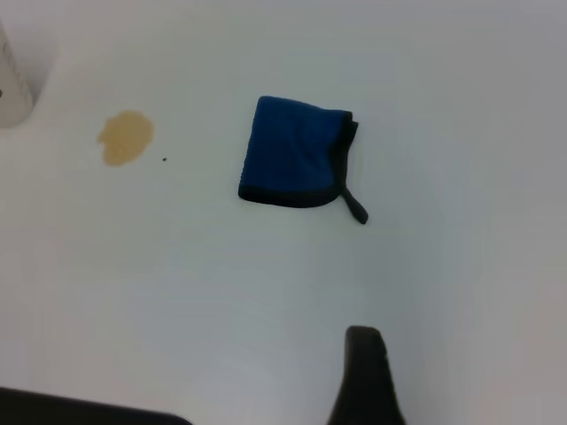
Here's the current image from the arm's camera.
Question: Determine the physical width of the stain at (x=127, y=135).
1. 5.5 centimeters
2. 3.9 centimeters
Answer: 1

